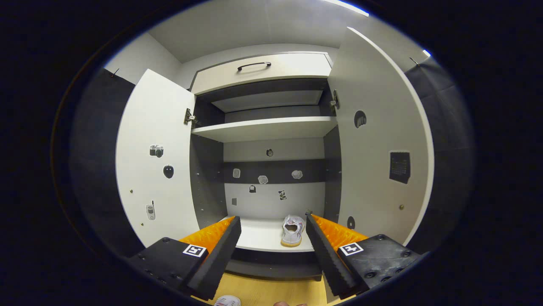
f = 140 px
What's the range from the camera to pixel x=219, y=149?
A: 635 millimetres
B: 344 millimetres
A
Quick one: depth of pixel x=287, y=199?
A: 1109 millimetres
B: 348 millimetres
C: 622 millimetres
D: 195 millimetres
C
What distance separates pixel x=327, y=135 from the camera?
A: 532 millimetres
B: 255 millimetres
A
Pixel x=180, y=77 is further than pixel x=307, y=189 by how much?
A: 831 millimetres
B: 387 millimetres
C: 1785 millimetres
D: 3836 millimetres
B
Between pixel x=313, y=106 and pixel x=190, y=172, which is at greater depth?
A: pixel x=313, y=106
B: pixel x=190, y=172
A
